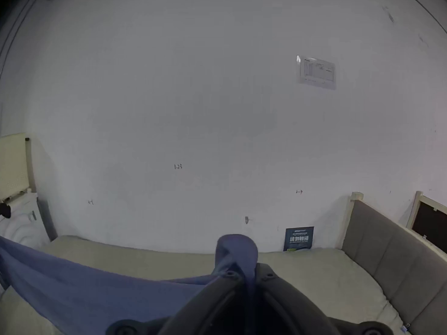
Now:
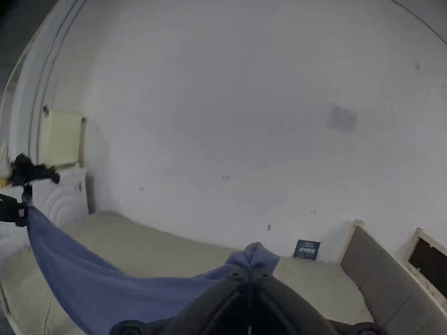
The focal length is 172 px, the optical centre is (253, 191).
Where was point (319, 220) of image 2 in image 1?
[308, 200]
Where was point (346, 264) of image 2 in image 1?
[349, 246]
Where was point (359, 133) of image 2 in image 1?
[340, 87]
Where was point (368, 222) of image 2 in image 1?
[367, 193]
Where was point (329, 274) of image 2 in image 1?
[330, 261]
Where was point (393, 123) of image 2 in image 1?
[377, 74]
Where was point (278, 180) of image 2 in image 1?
[246, 158]
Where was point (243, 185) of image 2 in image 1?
[203, 173]
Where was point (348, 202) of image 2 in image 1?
[340, 172]
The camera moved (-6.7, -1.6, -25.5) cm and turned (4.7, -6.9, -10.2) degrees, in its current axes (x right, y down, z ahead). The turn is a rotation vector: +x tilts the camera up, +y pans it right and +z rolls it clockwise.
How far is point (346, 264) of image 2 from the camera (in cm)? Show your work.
In image 1: (349, 246)
Lens distortion: too large to triangulate
Depth by eye ≈ 98.5 cm
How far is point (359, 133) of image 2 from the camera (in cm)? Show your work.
In image 1: (340, 87)
Lens distortion: too large to triangulate
Depth by eye ≈ 96.1 cm
